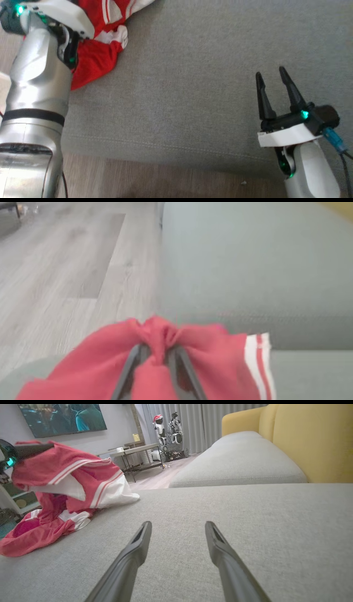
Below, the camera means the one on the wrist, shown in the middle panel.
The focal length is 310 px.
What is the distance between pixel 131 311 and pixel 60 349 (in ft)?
0.968

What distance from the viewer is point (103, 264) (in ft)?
4.903

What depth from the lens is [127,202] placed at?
2.522 metres

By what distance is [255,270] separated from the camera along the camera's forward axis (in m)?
0.621

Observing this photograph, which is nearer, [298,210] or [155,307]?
[298,210]

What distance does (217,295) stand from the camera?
22.36 inches

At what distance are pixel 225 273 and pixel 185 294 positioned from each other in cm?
9.2

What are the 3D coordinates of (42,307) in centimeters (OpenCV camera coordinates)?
(-50.8, 2.5, 114.5)

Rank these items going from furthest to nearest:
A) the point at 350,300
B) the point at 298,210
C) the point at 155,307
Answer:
the point at 155,307 > the point at 298,210 > the point at 350,300

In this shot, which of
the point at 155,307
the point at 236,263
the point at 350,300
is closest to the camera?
the point at 350,300

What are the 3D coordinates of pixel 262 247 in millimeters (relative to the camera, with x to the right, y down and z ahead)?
(186, -117, 704)

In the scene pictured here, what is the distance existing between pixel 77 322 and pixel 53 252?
27.53 inches

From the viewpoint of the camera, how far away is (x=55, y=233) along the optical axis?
187.5cm

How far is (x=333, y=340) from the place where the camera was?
0.536m

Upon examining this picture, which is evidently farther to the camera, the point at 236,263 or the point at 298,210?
the point at 298,210

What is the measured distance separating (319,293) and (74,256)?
1284mm

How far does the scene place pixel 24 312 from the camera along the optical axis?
1104mm

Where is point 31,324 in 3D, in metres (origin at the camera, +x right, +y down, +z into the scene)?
(-0.508, 0.080, 1.048)

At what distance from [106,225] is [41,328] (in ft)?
3.776

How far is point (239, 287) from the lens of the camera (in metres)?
0.579

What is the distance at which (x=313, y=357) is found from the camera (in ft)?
1.260

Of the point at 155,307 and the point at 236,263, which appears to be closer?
the point at 236,263

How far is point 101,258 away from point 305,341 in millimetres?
1208
